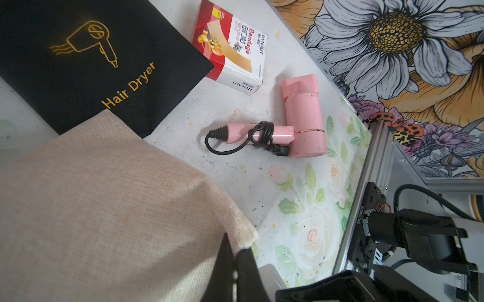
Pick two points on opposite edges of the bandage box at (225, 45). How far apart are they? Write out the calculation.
True size: about 12.9 cm
Edge pixels: (194, 32), (263, 62)
Apparent size = sqrt((263 - 194)^2 + (62 - 32)^2) = 75 px
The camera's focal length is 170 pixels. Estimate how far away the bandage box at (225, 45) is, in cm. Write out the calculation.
Distance = focal length * true size / apparent size = 170 * 12.9 / 75 = 29.2 cm
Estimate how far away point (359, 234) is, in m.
0.387
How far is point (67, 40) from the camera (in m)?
0.226
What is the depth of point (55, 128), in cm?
20.8
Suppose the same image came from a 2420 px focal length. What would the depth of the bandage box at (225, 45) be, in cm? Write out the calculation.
Distance = focal length * true size / apparent size = 2420 * 12.9 / 75 = 416.2 cm
